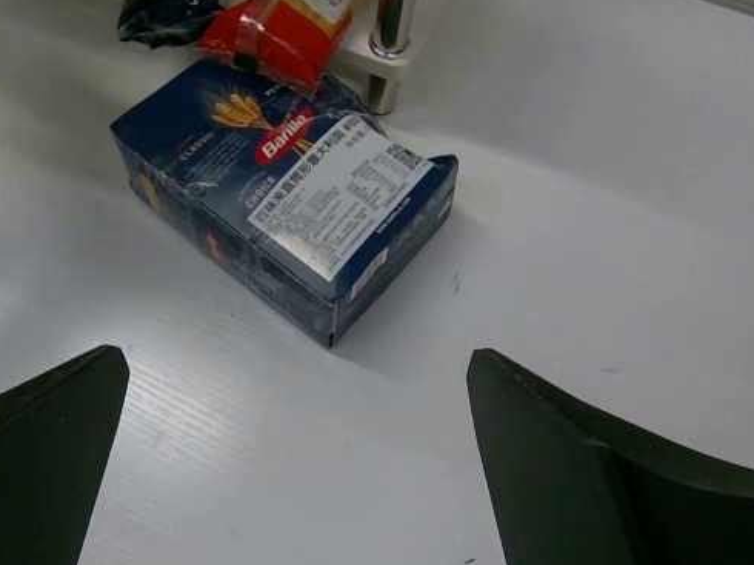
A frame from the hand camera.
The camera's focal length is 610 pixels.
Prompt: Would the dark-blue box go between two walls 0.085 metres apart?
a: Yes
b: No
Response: b

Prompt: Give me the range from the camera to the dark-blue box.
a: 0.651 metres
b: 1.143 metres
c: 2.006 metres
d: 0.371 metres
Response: d

